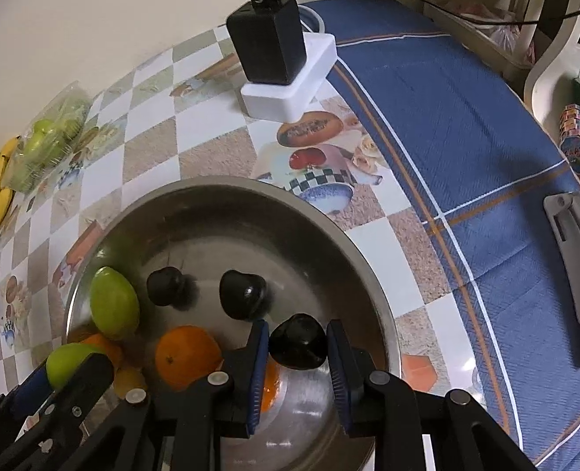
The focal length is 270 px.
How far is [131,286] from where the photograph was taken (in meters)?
0.163

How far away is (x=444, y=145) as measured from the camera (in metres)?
0.179

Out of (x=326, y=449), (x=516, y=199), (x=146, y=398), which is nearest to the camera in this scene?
(x=146, y=398)

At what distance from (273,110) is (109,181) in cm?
17.7

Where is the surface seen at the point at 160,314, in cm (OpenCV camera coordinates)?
(-9.2, 5.4, 16.9)

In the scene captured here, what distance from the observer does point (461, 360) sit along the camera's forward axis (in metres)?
0.125

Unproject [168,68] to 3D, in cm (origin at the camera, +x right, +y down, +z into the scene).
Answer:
(-16.2, -22.8, 28.4)

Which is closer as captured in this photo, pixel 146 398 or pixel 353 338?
pixel 146 398

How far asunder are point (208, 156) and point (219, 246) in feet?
0.276

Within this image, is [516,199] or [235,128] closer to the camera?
[516,199]

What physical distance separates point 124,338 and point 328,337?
0.465 ft

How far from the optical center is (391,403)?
5.9 centimetres

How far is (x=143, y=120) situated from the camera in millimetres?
252

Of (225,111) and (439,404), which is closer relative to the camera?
(439,404)

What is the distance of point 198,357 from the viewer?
126 millimetres

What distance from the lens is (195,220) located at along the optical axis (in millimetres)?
176

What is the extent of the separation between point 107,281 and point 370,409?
0.175 meters

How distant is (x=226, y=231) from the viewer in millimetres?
176

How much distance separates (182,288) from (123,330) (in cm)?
5.2

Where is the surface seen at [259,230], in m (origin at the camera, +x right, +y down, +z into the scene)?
(-0.019, -0.003, 0.168)

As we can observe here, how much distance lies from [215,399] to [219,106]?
245 millimetres

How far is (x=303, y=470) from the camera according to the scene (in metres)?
0.115

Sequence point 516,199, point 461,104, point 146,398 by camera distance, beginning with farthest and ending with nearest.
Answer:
point 461,104
point 516,199
point 146,398
